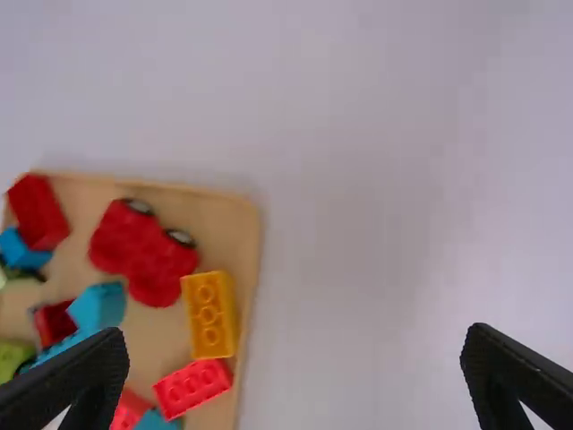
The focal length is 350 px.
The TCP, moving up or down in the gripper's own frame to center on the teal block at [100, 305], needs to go 4.5 in down.
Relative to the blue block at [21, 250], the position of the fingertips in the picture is lower.
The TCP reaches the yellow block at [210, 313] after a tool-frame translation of 2.5 in to the left, 4.4 in down and 5.5 in forward.
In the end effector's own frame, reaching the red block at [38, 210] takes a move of 9.2 in to the left, 2.4 in down and 8.5 in forward.
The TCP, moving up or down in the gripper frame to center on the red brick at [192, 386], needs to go 6.7 in down.
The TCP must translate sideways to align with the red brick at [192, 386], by 3.2 in to the left.
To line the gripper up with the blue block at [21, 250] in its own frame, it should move 9.7 in to the left and 3.5 in down.
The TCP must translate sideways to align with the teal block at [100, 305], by 6.2 in to the left.
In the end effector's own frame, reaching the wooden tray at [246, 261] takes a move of 1.5 in to the left, 3.2 in down and 6.6 in forward.
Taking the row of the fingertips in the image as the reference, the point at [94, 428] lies below it.
